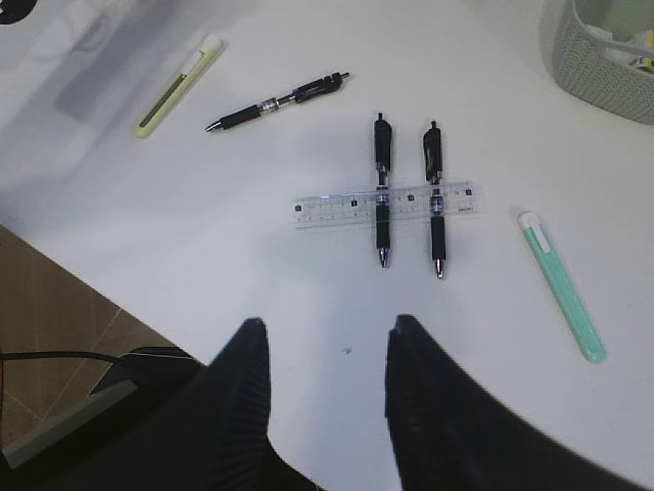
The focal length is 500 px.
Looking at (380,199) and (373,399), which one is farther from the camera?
(380,199)

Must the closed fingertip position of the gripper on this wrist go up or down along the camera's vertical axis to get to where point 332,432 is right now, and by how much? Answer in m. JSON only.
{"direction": "down", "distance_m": 0.138}

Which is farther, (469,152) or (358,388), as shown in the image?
(469,152)

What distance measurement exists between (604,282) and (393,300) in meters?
0.172

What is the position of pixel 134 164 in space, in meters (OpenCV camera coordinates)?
(-0.188, -0.060, 0.488)

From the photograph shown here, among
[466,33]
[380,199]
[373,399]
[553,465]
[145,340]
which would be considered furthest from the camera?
[145,340]

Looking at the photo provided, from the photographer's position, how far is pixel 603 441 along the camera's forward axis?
14.97 inches

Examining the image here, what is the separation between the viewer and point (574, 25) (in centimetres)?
39.5

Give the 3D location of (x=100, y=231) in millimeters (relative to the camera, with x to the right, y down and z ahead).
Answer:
(-212, 5, 470)

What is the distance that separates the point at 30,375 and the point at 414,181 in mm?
1102

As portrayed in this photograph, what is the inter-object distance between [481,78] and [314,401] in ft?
1.094

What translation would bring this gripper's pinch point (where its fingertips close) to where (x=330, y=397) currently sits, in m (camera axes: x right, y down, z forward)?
(0.003, 0.113, 0.286)

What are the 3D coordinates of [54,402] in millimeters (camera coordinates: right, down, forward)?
(-612, 395, 1131)

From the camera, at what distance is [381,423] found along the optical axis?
39.8 cm

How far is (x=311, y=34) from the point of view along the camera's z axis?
20.30 inches

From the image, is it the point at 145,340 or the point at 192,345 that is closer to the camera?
the point at 192,345

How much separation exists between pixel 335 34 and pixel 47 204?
0.328m

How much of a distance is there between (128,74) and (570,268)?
462mm

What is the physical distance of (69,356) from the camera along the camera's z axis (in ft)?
3.810

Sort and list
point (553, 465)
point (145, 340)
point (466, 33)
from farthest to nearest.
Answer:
point (145, 340) > point (466, 33) > point (553, 465)

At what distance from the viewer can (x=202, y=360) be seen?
426 mm

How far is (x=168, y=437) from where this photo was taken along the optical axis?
71 mm

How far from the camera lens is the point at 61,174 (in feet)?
1.614

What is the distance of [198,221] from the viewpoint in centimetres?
46.3

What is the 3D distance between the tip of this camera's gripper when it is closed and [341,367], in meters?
0.306

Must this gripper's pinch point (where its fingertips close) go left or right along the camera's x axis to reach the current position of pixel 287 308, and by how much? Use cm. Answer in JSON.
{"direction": "left", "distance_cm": 3.4}

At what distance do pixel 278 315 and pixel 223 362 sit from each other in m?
0.342
